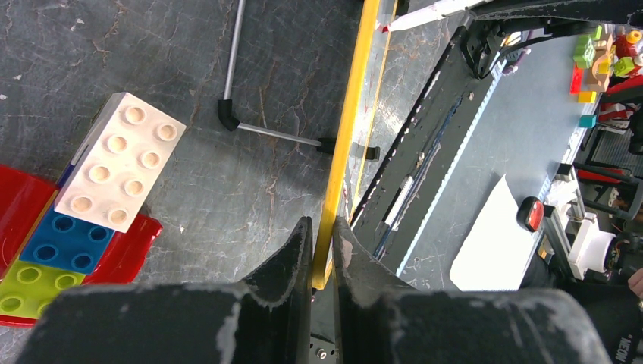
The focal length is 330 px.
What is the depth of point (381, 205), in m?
0.402
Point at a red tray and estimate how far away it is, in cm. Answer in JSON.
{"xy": [25, 191], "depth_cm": 17.9}
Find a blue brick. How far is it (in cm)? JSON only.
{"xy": [67, 243], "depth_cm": 16.6}
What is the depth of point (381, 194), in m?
0.399
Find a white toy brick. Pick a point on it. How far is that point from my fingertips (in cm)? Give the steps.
Where the fingertips would meet: pixel (322, 224), depth ≈ 14.9 cm
White toy brick: pixel (121, 157), depth ≈ 15.8 cm
Ahead = object depth - fingertip depth = 15.8 - 14.9 = 0.9 cm
Right of the fingertips ≈ -9.8 cm
Down from the fingertips ≈ -3.1 cm
Distance = √(ahead² + right² + down²) = √(0.9² + (-9.8)² + (-3.1)²) = 10.3 cm
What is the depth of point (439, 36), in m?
0.408
